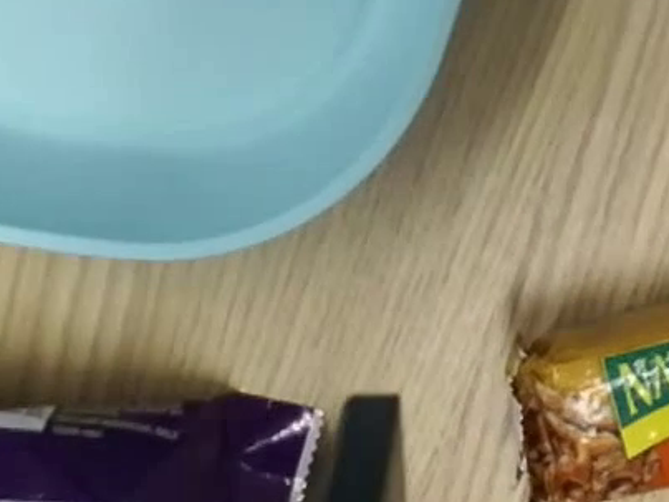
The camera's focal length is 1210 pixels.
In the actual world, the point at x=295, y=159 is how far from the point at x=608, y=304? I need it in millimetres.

79

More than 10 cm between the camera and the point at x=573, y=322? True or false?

true

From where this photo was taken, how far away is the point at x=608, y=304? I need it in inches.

10.8

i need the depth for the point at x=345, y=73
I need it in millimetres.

263

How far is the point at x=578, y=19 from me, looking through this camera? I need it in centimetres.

25.5

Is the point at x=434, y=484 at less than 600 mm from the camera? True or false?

true

